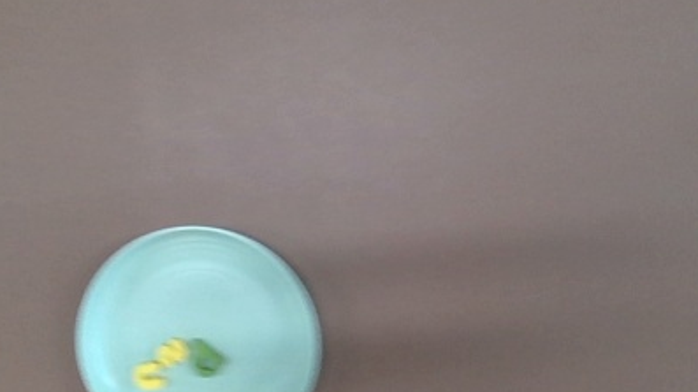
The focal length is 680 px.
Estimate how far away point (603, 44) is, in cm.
52.8
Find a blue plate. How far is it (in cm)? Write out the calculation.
Location: (208, 283)
Endpoints: (76, 343), (320, 343)
Apparent size = 320 - 76 = 244 px
True size ≈ 20.4 cm
Depth = focal length × true size / apparent size = 680 × 20.4 / 244 = 56.9 cm
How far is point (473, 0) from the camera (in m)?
0.532
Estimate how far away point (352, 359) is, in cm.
57.4
